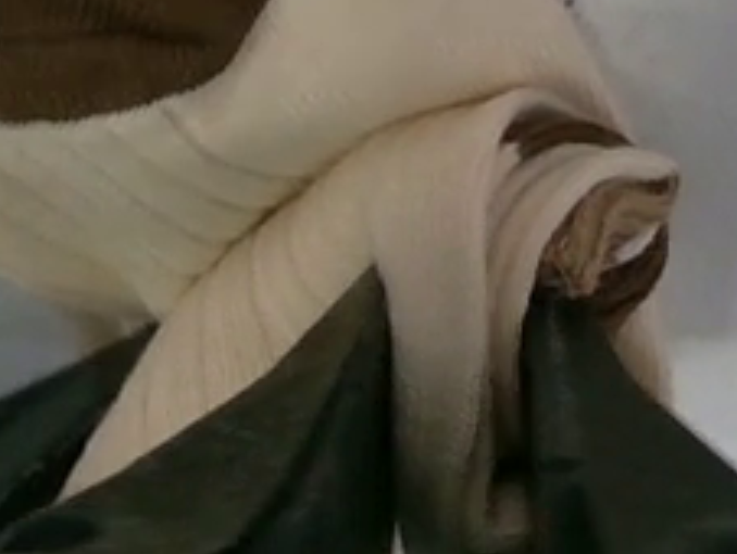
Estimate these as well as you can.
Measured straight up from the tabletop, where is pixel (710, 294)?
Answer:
It's 0.0 centimetres up.
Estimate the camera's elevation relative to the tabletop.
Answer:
It's 11.2 centimetres up.
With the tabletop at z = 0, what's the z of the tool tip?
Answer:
The tips are 1.9 centimetres up.
